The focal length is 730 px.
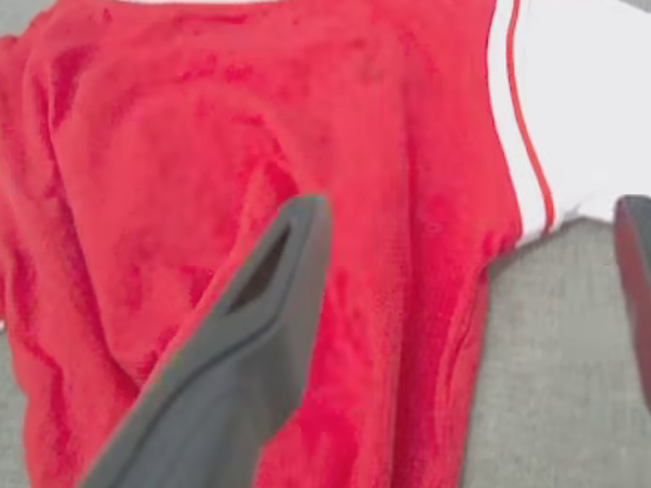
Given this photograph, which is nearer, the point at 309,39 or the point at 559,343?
the point at 559,343

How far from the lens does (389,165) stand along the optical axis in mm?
276

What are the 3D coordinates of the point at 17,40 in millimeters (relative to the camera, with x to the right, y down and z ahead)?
(-155, -105, 393)

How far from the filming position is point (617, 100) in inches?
11.64

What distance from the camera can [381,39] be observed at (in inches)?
13.02

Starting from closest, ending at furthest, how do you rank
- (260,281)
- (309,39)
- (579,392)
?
(260,281) → (579,392) → (309,39)

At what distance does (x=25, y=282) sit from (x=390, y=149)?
5.78 inches

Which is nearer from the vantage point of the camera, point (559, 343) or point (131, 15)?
point (559, 343)

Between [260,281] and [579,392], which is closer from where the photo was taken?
[260,281]

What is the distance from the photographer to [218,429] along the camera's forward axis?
77 millimetres

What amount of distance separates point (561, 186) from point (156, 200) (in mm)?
159

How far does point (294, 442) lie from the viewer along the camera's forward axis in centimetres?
24.0

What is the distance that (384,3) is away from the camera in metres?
0.349

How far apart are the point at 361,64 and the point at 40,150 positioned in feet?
0.462

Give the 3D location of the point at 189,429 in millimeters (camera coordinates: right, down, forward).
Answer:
(-13, 18, 77)

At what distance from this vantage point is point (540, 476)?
9.09 inches

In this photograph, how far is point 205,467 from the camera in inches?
2.93

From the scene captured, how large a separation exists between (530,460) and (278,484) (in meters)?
0.080

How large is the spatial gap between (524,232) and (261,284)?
18.7cm

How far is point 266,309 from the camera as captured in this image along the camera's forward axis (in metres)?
0.088

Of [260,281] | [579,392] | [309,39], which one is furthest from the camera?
[309,39]

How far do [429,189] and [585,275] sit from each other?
6.8cm

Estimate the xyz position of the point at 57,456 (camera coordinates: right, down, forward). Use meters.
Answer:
(-0.087, 0.069, 0.266)
